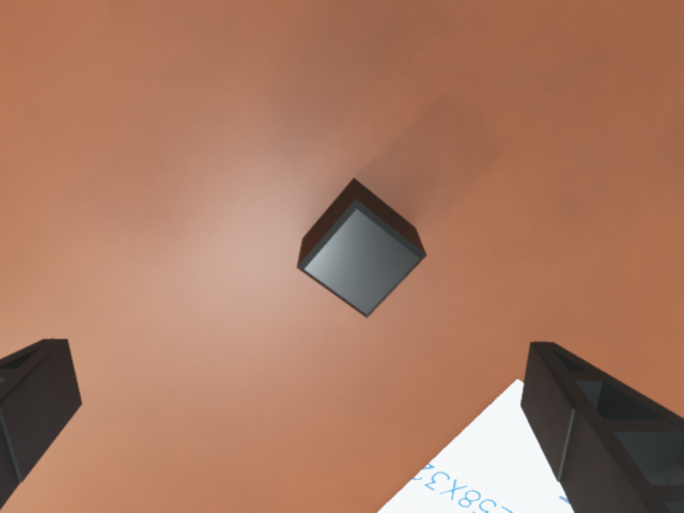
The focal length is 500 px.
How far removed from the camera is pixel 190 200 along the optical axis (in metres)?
0.146

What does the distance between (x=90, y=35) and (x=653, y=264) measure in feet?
0.565

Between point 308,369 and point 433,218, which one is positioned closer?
point 433,218

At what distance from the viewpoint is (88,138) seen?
0.455ft

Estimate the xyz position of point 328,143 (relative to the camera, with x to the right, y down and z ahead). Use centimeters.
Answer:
(-0.4, -3.1, 13.9)

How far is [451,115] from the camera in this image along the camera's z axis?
136 mm

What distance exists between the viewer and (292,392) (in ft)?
0.566

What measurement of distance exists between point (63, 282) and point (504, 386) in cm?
14.7

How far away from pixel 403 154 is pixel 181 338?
0.299 feet

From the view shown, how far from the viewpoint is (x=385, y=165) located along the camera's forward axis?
0.142m

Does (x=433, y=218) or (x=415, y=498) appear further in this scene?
(x=415, y=498)

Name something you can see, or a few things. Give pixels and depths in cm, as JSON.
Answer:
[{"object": "cube", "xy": [360, 249], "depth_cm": 12.6}]

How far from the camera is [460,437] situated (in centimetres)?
18.0

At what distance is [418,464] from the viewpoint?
18.6cm

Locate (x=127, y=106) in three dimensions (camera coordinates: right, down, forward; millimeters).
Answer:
(-57, -40, 135)

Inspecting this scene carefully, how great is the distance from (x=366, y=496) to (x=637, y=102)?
16.2cm

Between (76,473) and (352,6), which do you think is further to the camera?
(76,473)

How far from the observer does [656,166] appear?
0.142 meters
